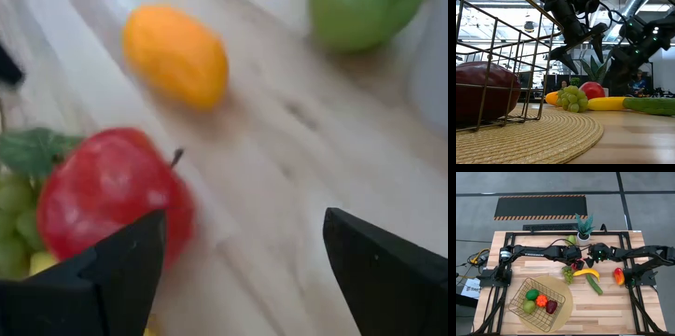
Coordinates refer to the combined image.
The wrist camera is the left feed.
Q1. Which of the red apple seen at 113,198 and the orange-yellow fruit seen at 176,54 has the smaller distance to the fingertips?
A1. red apple

